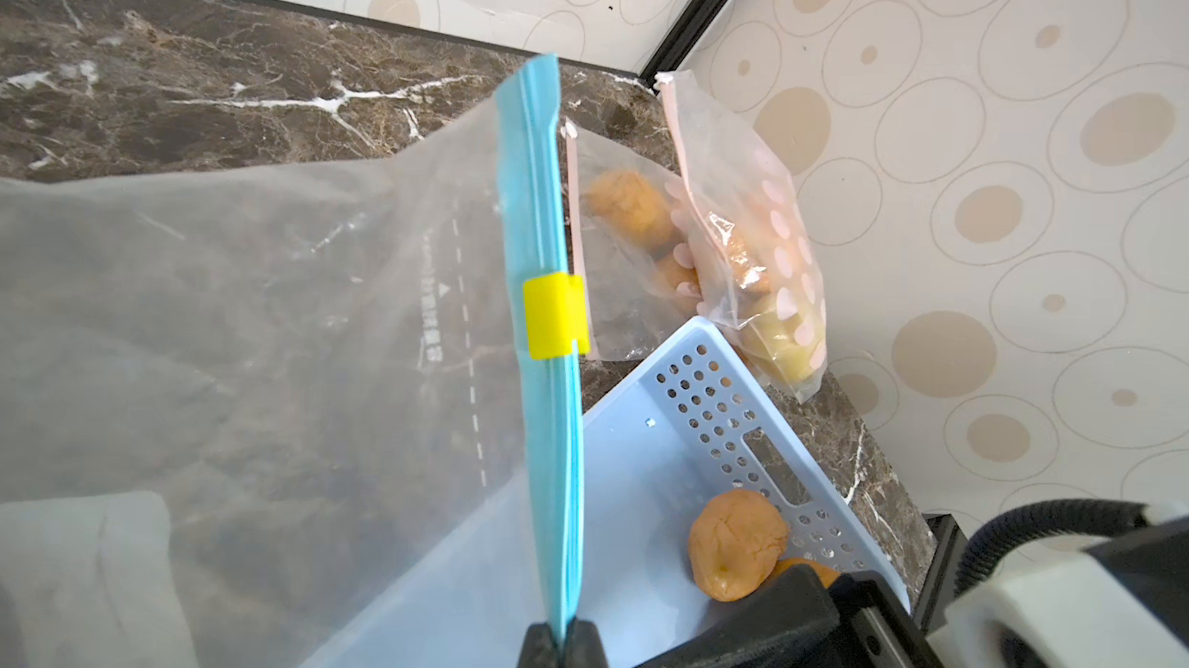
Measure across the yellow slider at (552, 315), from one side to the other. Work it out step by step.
Actual size ≈ 1.2 cm
Edge pixels: (525, 319), (586, 312)
Size in the image = √((586 − 525)² + (319 − 312)²) = 61 px
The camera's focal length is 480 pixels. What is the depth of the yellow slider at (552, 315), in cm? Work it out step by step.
Distance = focal length × actual size / size in the image = 480 × 1.2 / 61 = 9.4 cm
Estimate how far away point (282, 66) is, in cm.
36.3
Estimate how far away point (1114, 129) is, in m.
0.467
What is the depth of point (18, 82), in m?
0.261
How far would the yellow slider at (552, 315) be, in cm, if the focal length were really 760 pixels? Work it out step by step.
Distance = focal length × actual size / size in the image = 760 × 1.2 / 61 = 15.0 cm
